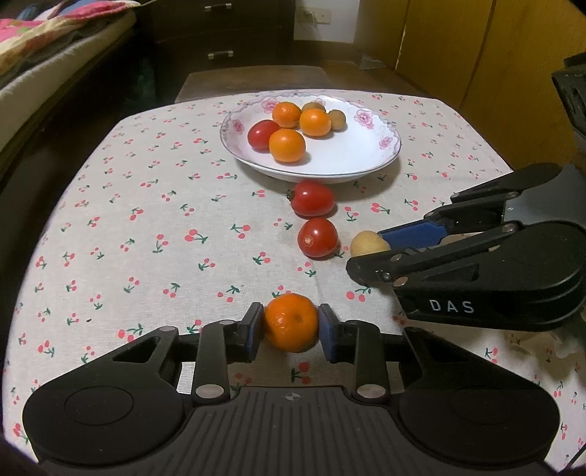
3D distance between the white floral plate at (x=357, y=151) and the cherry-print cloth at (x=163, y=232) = 21.4 centimeters
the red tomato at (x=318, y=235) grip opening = 2.9 centimeters
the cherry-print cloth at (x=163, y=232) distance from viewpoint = 20.9 centimeters
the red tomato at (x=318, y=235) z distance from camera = 18.9 centimeters
